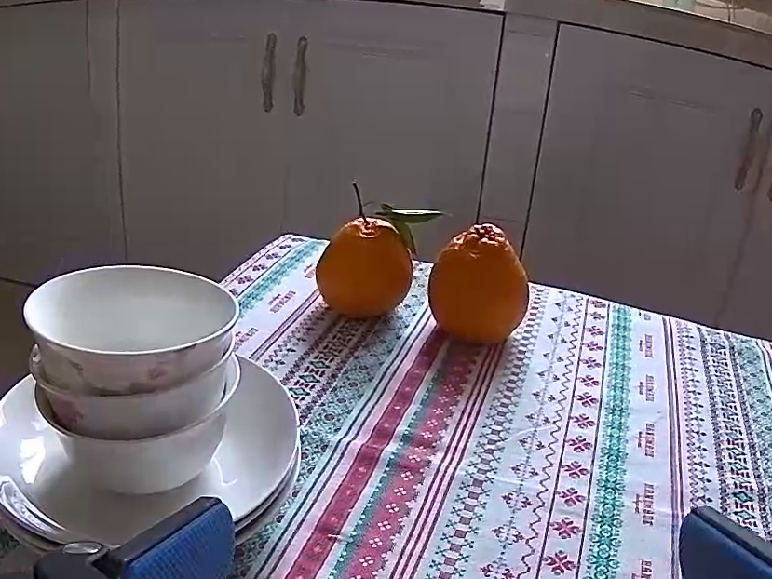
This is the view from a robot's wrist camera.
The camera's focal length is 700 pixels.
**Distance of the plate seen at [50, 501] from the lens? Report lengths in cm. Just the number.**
31.6

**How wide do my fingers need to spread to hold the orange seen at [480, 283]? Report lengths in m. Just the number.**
0.080

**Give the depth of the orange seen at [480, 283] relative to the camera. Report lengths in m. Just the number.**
0.532

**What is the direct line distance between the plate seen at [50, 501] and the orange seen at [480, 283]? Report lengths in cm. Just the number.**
34.3

